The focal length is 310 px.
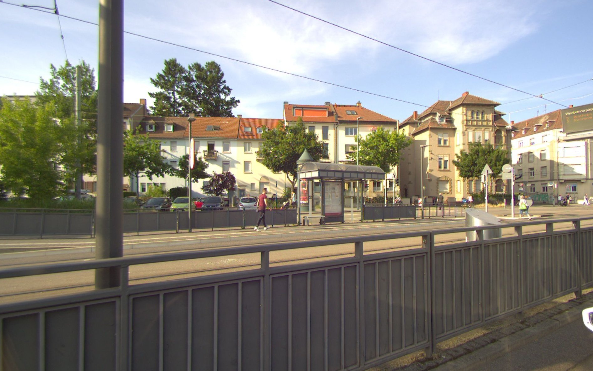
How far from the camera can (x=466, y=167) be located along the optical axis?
4237cm

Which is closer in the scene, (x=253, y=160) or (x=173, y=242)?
(x=173, y=242)

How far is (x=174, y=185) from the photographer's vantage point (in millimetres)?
41256

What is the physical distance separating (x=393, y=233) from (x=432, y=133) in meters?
44.7

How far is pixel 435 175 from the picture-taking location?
2021 inches

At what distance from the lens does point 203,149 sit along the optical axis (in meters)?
47.5

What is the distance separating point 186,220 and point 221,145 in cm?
3688

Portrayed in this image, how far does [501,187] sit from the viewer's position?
50.7 m

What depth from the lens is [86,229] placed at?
36.2 ft

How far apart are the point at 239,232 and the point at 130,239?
3501mm

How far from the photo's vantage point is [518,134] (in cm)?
7080

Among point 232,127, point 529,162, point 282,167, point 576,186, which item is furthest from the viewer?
point 529,162

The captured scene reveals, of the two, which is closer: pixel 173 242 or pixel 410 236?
pixel 173 242

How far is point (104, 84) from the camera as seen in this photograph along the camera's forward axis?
4.79 feet

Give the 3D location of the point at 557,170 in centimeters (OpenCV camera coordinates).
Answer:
(5149, -278, 6060)

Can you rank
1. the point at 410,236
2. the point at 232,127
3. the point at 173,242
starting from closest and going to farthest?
the point at 173,242 < the point at 410,236 < the point at 232,127

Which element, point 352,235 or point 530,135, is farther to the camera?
point 530,135

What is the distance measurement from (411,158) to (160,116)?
44.0m

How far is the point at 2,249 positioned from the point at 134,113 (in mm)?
45748

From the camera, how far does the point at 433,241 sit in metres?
9.80

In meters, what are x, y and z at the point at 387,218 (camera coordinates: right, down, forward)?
(5.22, 1.83, 17.75)

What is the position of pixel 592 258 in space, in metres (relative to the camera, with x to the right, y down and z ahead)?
(4.08, 0.97, 4.24)

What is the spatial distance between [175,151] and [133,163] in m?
22.7
